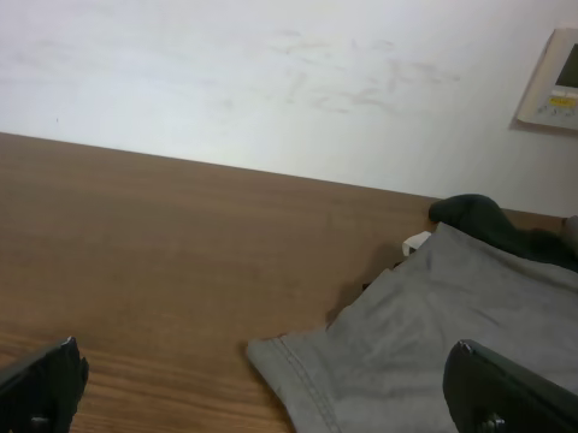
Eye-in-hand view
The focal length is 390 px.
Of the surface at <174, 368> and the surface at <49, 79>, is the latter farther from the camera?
yes
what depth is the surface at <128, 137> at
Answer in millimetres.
614 mm
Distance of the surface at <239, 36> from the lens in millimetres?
549 mm
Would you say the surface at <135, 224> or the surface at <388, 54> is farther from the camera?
the surface at <388, 54>
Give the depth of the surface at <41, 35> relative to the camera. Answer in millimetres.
536 mm
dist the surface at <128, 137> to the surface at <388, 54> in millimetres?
417 mm
